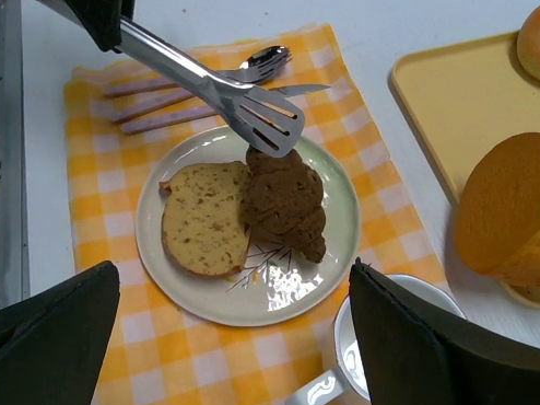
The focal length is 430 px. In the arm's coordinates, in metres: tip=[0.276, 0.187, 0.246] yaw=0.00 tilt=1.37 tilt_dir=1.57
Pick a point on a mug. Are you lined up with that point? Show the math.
Mug: at (342, 380)
Going straight down, the gripper lands at: (242, 372)
Offset right in the image: about 0.060 m
Offset up in the image: about -0.018 m
Image right, in the arm's axes = (cos(yaw), sin(yaw)) = (cos(0.00), sin(0.00)) = (1.000, 0.000)
Image up, in the arm's axes = (-sin(yaw), cos(yaw)) = (0.000, 1.000)
Move = offset right * image right + offset up * image up = 0.060 * (1.000, 0.000) + (-0.018) * (0.000, 1.000) = (0.060, -0.018) m
Goal = tip + move = (0.276, 0.187) + (0.060, -0.018) = (0.336, 0.169) m
Distance to move = sqrt(0.060^2 + (-0.018)^2) = 0.063 m
Lined up (within 0.02 m)? 0.063 >= 0.02, so no
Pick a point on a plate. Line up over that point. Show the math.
Plate: at (277, 287)
Going straight down, the gripper lands at: (242, 372)
Offset right in the image: about 0.029 m
Offset up in the image: about 0.072 m
Image right, in the arm's axes = (cos(yaw), sin(yaw)) = (cos(0.00), sin(0.00)) = (1.000, 0.000)
Image up, in the arm's axes = (-sin(yaw), cos(yaw)) = (0.000, 1.000)
Move = offset right * image right + offset up * image up = 0.029 * (1.000, 0.000) + 0.072 * (0.000, 1.000) = (0.029, 0.072) m
Goal = tip + move = (0.276, 0.187) + (0.029, 0.072) = (0.305, 0.259) m
Distance to move = sqrt(0.029^2 + 0.072^2) = 0.078 m
Lined up before the move (within 0.02 m)? 0.078 >= 0.02, so no
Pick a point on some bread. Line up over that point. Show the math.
Bread: at (203, 229)
Going straight down, the gripper lands at: (242, 372)
Offset right in the image: about -0.035 m
Offset up in the image: about 0.116 m
Image right, in the arm's axes = (cos(yaw), sin(yaw)) = (cos(0.00), sin(0.00)) = (1.000, 0.000)
Image up, in the arm's axes = (-sin(yaw), cos(yaw)) = (0.000, 1.000)
Move = offset right * image right + offset up * image up = -0.035 * (1.000, 0.000) + 0.116 * (0.000, 1.000) = (-0.035, 0.116) m
Goal = tip + move = (0.276, 0.187) + (-0.035, 0.116) = (0.241, 0.303) m
Distance to move = sqrt((-0.035)^2 + 0.116^2) = 0.121 m
Lined up before the move (within 0.02 m)? 0.121 >= 0.02, so no
